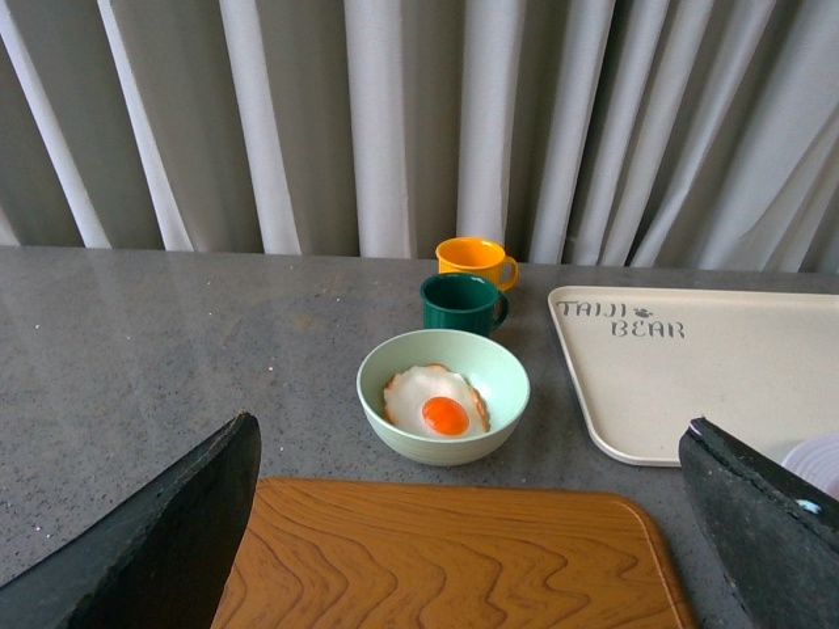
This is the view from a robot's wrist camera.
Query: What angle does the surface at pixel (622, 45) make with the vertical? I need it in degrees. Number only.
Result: 5
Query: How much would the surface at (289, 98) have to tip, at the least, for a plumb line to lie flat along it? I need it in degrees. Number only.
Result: 2
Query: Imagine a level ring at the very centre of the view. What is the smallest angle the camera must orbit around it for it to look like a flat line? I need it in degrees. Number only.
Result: 31
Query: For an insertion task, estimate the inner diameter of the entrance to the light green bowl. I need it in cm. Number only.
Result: 12.4
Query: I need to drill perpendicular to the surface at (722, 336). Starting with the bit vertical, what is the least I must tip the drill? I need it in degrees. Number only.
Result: 0
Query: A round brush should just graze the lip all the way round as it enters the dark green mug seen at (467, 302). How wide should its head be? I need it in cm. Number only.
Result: 6.7
